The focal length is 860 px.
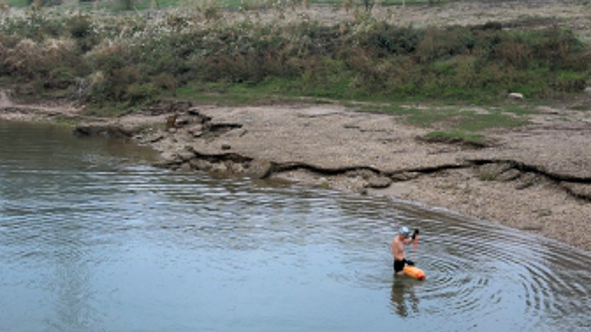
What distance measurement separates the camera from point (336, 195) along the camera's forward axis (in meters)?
17.3

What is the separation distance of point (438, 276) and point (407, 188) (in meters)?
5.57

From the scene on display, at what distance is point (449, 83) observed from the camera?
89.7ft

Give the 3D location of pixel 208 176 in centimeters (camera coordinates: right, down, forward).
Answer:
(-193, 24, 1944)

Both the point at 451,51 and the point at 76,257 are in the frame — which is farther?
the point at 451,51

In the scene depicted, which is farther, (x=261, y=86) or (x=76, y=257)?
(x=261, y=86)

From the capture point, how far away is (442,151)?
19.2m

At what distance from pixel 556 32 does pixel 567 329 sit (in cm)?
2060

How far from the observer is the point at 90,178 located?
760 inches

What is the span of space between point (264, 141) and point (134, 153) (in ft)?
12.4

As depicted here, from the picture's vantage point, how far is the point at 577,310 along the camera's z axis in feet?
35.2

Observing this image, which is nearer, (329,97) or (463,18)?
(329,97)

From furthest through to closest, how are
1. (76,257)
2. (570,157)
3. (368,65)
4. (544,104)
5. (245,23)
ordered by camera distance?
1. (245,23)
2. (368,65)
3. (544,104)
4. (570,157)
5. (76,257)

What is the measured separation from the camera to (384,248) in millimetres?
13406

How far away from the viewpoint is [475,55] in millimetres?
28875

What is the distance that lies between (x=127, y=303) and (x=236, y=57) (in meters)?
22.2

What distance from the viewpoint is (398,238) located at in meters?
11.8

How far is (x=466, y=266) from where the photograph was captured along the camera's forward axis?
12553 millimetres

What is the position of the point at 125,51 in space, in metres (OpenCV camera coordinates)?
(-6.72, -4.55, 34.80)

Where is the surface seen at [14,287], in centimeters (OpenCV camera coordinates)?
(-383, 166, 1208)

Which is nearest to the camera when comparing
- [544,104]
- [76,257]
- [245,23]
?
[76,257]

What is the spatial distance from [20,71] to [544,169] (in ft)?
83.0

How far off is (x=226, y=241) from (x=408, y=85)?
49.4 feet
